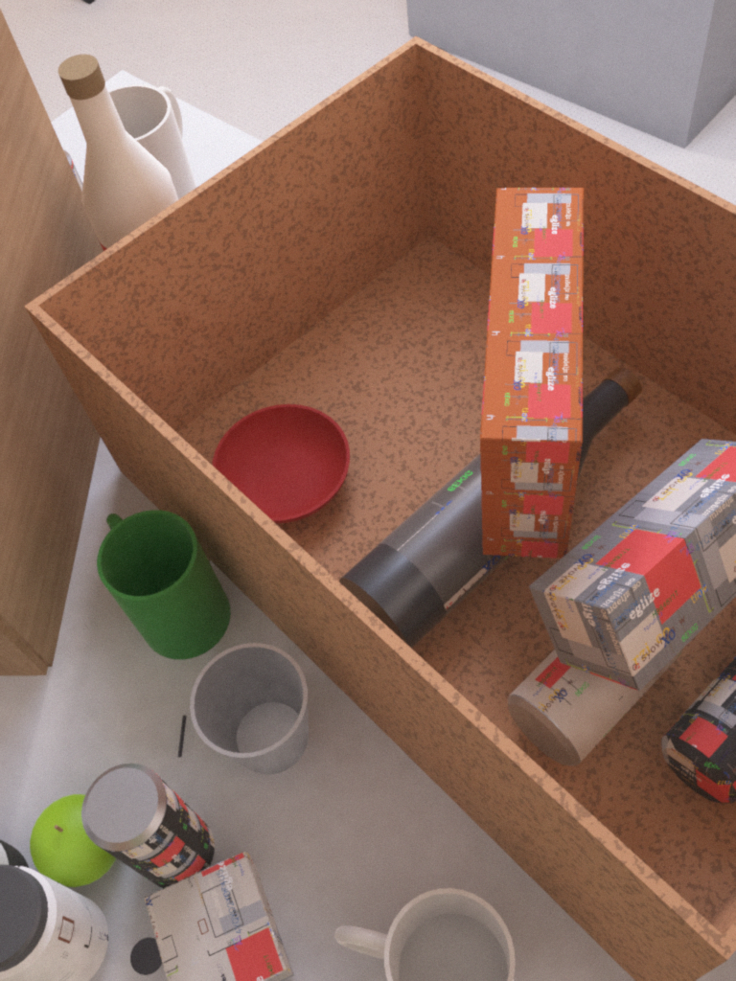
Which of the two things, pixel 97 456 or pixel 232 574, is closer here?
pixel 232 574

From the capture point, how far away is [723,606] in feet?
2.170

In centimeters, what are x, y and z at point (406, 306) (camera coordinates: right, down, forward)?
(3.8, -18.0, 96.8)

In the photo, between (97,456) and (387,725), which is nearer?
(387,725)

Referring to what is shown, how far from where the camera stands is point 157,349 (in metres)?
0.831

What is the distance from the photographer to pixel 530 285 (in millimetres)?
657

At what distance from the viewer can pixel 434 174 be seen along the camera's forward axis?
3.074ft

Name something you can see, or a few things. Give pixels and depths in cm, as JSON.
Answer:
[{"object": "mug", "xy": [440, 940], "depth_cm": 66.6}, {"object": "bowl", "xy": [285, 460], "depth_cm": 88.2}]

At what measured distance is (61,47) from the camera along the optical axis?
267.6 centimetres

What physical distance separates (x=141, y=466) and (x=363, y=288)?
1.044 ft

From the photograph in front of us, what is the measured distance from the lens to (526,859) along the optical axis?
65.4 centimetres

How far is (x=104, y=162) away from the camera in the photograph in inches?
30.60

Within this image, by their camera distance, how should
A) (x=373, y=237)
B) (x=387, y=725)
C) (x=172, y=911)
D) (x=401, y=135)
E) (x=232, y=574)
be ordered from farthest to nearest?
(x=373, y=237) → (x=401, y=135) → (x=232, y=574) → (x=387, y=725) → (x=172, y=911)

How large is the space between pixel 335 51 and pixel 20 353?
2.054 metres

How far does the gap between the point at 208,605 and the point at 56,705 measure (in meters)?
0.153

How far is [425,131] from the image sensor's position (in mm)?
902

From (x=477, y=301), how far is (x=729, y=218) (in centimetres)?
30.2

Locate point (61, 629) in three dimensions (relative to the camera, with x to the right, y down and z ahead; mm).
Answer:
(-254, 116, 824)
